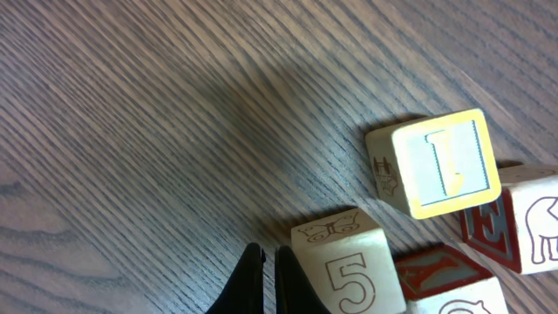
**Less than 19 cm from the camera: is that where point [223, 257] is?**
Yes.

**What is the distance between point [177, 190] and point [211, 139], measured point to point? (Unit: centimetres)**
Somewhere around 2.6 cm.

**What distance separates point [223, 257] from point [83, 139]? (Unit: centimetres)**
roughly 7.9 cm

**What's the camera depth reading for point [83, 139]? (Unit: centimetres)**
Close to 12.1 cm.

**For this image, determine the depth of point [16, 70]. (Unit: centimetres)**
Roughly 12.1 cm from the viewpoint.

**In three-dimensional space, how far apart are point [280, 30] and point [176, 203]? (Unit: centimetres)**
Around 8.5 cm.

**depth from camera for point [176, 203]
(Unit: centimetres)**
Roughly 12.1 cm.

